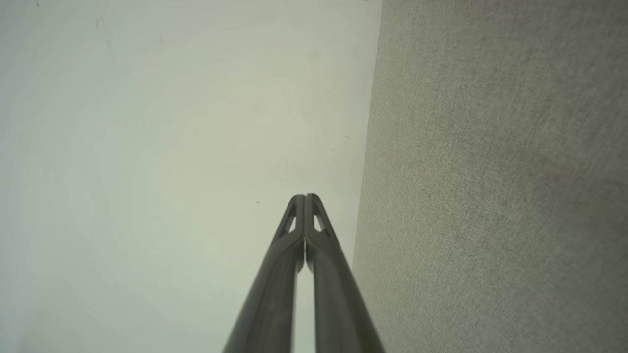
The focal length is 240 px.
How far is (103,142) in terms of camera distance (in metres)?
0.427
